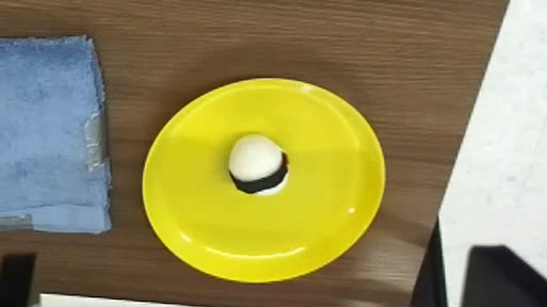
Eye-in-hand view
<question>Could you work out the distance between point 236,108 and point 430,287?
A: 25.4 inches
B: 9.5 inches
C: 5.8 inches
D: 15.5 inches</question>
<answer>B: 9.5 inches</answer>
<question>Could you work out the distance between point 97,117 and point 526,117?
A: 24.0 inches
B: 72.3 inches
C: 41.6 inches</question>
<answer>C: 41.6 inches</answer>
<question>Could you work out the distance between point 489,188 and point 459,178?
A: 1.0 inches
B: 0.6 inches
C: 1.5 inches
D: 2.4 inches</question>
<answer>D: 2.4 inches</answer>
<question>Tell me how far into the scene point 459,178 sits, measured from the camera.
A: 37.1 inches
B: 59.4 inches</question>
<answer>B: 59.4 inches</answer>
